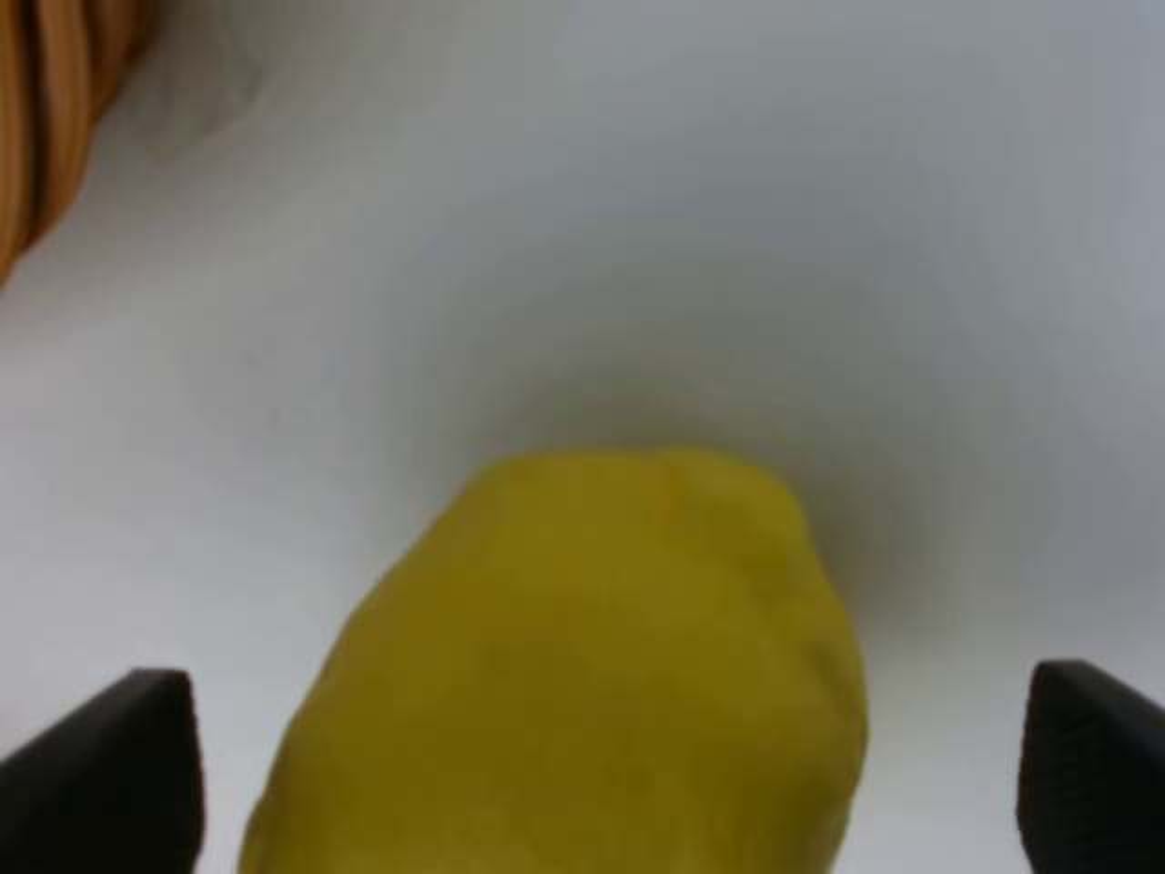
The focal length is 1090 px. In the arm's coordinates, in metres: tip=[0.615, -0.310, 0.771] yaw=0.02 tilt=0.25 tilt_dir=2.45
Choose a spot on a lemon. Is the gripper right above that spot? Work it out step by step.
Lemon: at (585, 674)
Spot straight below the gripper: (625, 727)
Offset right in the picture ≈ -0.001 m
Offset up in the picture ≈ 0.014 m
Picture right, in the arm's axes = (cos(yaw), sin(yaw)) = (cos(0.02), sin(0.02)) = (1.000, 0.020)
Picture up, in the arm's axes = (-sin(yaw), cos(yaw)) = (-0.020, 1.000)
Move = offset right × picture right + offset up × picture up = -0.001 × (1.000, 0.020) + 0.014 × (-0.020, 1.000) = (-0.001, 0.014) m
New position = tip + move = (0.615, -0.310) + (-0.001, 0.014) = (0.614, -0.296) m
Length of the move = √((-0.001)² + 0.014²) = 0.014 m
Lined up (within 0.02 m)? 0.014 < 0.02, so yes
